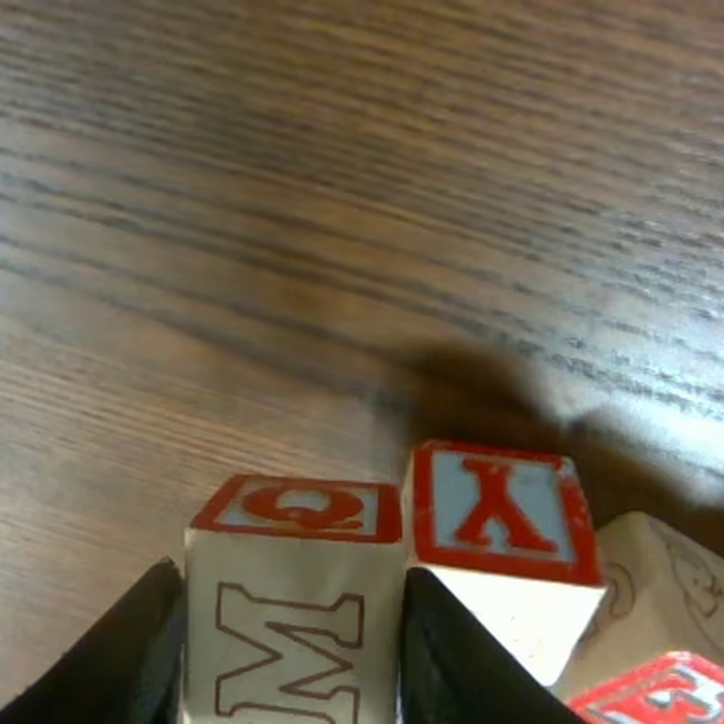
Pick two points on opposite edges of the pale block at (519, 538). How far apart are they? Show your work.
Actual size ~ 3.9 cm
Opposite edges: (422, 446), (594, 609)
Size in pixels = sqrt((594 - 422)**2 + (609 - 446)**2) = 237 px
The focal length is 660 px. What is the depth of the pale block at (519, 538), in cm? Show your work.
Distance from the camera = focal length * actual size / size in pixels = 660 * 3.9 / 237 = 10.9 cm
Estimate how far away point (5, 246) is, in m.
0.117
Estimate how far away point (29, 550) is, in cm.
17.4
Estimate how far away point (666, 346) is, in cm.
10.7
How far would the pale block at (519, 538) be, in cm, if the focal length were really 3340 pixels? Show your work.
Distance from the camera = focal length * actual size / size in pixels = 3340 * 3.9 / 237 = 55.0 cm
